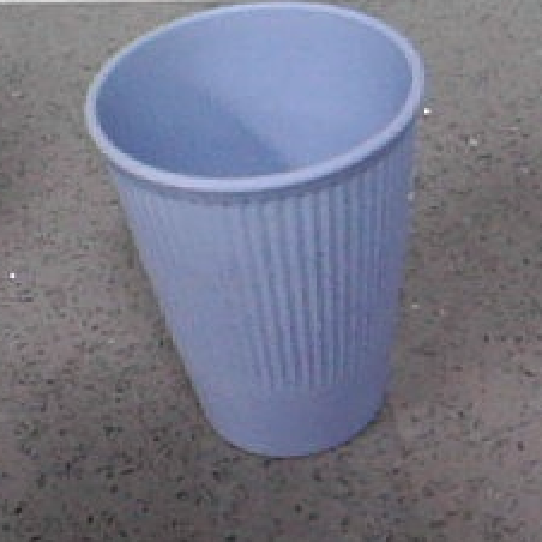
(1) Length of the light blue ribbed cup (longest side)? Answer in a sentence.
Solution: The longest visible dimension of the light blue ribbed cup is 11.9 cm.
